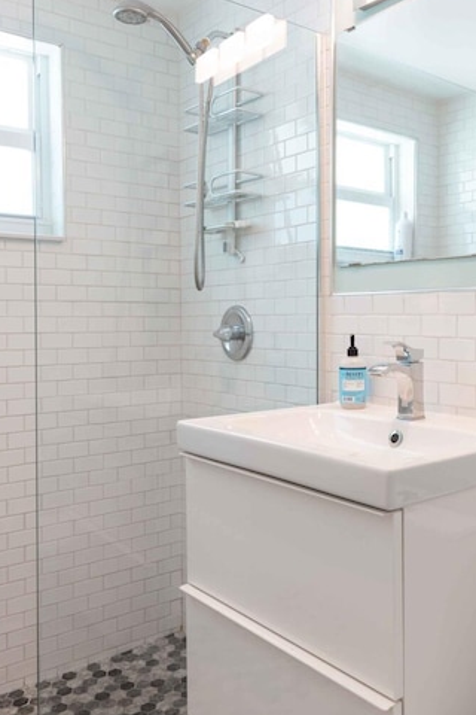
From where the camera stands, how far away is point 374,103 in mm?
1935

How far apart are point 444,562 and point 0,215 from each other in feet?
6.29

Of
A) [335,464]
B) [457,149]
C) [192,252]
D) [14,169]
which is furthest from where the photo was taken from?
[14,169]

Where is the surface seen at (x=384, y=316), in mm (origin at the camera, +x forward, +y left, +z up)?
(1927, -414, 118)

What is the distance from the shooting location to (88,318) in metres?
1.84

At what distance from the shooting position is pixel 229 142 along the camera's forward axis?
204 centimetres

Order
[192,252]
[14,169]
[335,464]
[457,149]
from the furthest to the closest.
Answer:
[14,169] > [192,252] > [457,149] > [335,464]

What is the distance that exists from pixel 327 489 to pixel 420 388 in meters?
0.63

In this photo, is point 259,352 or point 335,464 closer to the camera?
point 335,464

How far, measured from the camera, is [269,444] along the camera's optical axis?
4.61 feet

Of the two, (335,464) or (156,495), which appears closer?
(335,464)

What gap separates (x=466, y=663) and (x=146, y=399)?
3.44 ft

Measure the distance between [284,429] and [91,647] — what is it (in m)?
0.80

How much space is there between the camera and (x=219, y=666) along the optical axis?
1637mm

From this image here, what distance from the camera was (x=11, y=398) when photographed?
249 centimetres

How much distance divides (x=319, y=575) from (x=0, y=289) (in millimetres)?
1616

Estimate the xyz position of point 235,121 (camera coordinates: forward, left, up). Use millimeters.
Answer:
(2049, 5, 711)

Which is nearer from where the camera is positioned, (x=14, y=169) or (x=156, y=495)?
(x=156, y=495)

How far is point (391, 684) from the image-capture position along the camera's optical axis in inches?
47.4

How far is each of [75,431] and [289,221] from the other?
35.4 inches

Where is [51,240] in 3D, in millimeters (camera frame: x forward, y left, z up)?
(1823, 486, 309)

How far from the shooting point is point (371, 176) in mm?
1949

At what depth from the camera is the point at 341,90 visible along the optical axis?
6.66 ft
